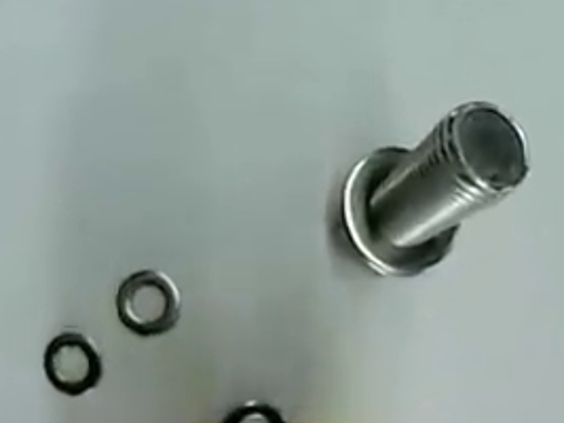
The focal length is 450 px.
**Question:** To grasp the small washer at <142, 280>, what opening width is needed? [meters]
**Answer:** 0.018 m

